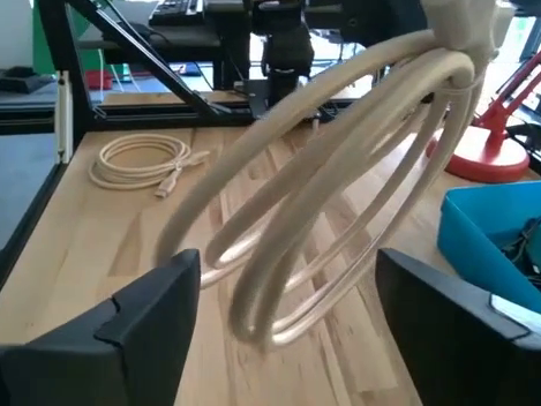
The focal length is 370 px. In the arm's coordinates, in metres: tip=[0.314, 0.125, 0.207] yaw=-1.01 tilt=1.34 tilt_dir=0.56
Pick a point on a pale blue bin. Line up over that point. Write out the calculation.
Pale blue bin: pixel (486, 210)
Where the gripper would land: (294, 262)
Offset right in the picture ≈ 0.253 m
Offset up in the picture ≈ 0.275 m
Picture right, in the arm's axes = (cos(yaw), sin(yaw)) = (cos(-1.01), sin(-1.01)) = (0.532, -0.847)
Picture up, in the arm's axes = (-sin(yaw), cos(yaw)) = (0.847, 0.532)
Move = offset right · picture right + offset up · picture up = 0.253 · (0.532, -0.847) + 0.275 · (0.847, 0.532) = (0.368, -0.068) m
Target = tip + move = (0.314, 0.125) + (0.368, -0.068) = (0.682, 0.057) m
Length of the move = √(0.368² + (-0.068)²) = 0.374 m
Lined up already (within 0.02 m)? 0.374 ≥ 0.02, so no
